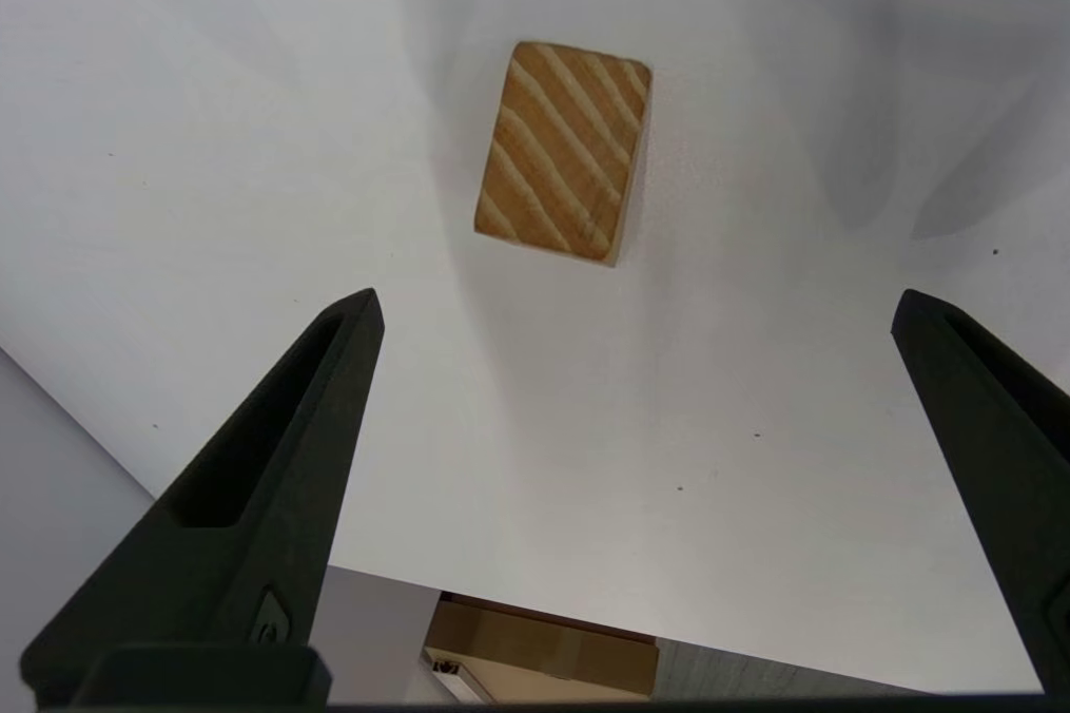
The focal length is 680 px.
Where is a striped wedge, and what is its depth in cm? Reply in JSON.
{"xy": [565, 152], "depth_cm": 12.0}
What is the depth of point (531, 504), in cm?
25.3
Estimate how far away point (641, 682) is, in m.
0.88
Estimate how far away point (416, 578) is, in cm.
34.0
